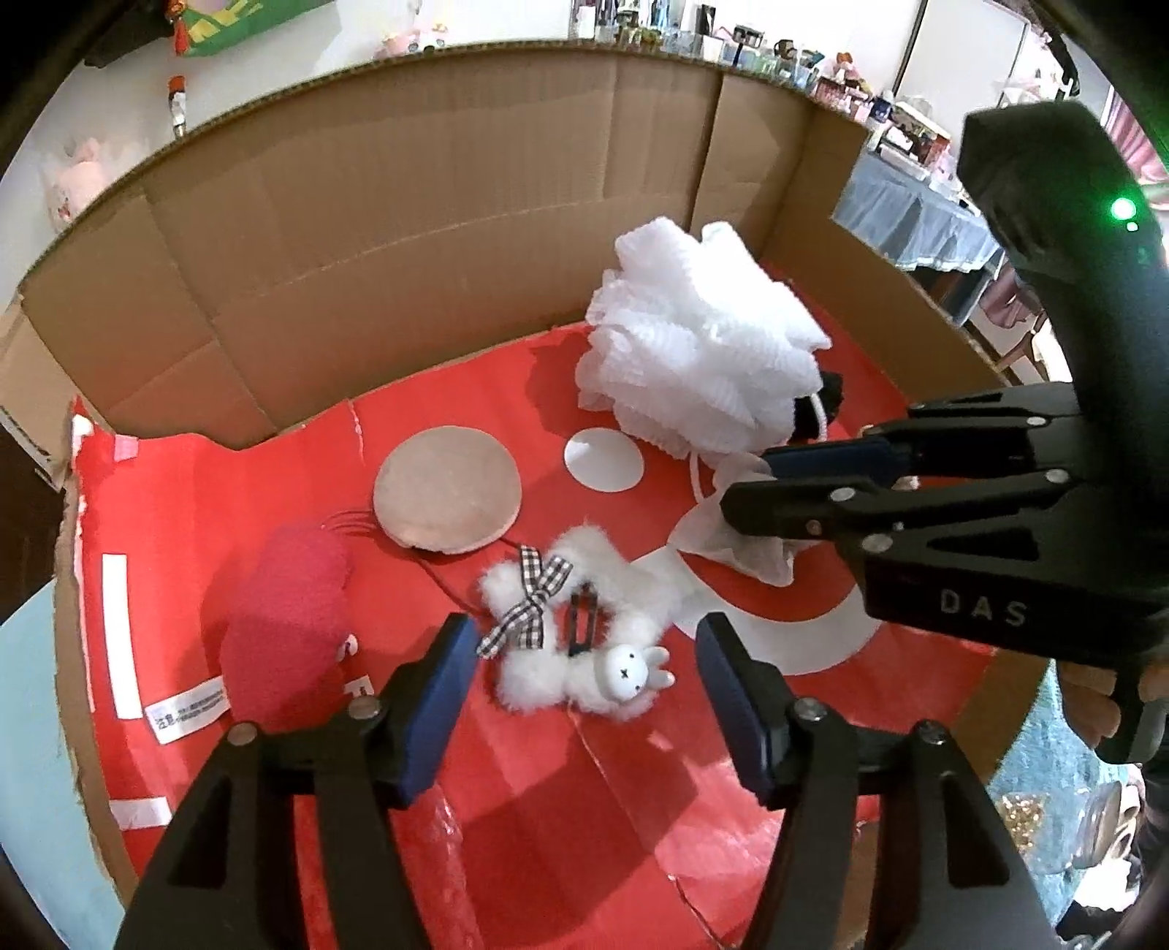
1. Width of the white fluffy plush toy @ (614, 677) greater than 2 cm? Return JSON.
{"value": true}
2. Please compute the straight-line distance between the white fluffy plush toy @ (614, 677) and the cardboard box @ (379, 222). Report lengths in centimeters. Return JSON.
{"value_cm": 16.5}
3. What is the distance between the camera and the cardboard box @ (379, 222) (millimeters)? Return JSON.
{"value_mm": 120}
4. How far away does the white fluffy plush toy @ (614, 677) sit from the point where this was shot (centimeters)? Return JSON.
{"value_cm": 11.5}
